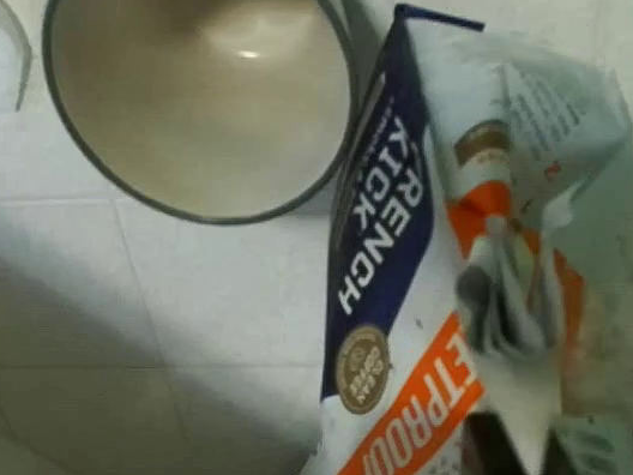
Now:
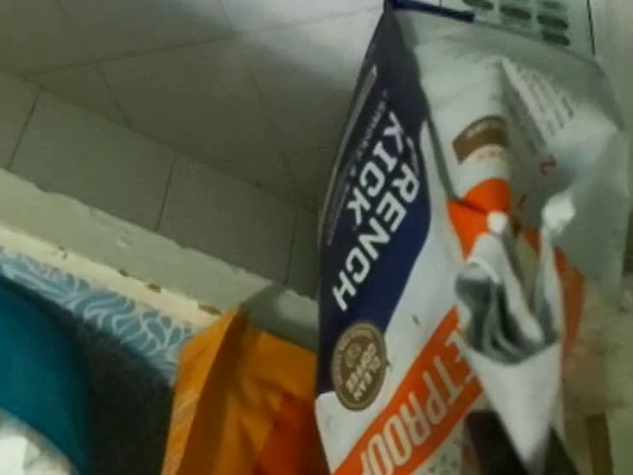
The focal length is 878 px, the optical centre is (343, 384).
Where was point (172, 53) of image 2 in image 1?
[82, 371]
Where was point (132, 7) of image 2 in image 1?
[40, 318]
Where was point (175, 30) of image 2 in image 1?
[91, 349]
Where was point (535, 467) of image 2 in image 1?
on the gripper
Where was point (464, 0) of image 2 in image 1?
hidden
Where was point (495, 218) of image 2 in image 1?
moved
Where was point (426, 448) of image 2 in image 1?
moved
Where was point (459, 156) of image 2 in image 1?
moved
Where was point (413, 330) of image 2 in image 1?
moved
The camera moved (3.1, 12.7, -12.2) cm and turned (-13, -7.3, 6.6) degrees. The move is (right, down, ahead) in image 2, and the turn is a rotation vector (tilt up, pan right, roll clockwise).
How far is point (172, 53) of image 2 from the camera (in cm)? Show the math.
Match in image 1: (82, 371)
Lens distortion: small
With the camera's turn undone = (82, 371) rotated by (13, 7.3, -6.6) degrees = (184, 195)
Shift in y = 195 - 53 = 142 px
Pixels from centre = 195 - 384 = -189 px
Depth = (focal length * move down - pixels from centre * move ahead) / shift = (878 * 12.7 - (-189) * (-12.2)) / 142 = (11150.6 - 2305.8) / 142 = 8844.8 / 142 = 62.3 cm
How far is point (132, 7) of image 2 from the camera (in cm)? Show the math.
Match in image 1: (40, 318)
Lens distortion: small
With the camera's turn undone = (40, 318) rotated by (13, 7.3, -6.6) degrees = (135, 147)
Shift in y = 147 - 7 = 140 px
Pixels from centre = 147 - 384 = -237 px
Depth = (focal length * move down - pixels from centre * move ahead) / shift = (878 * 12.7 - (-237) * (-12.2)) / 140 = (11150.6 - 2891.4) / 140 = 8259.2 / 140 = 59.0 cm
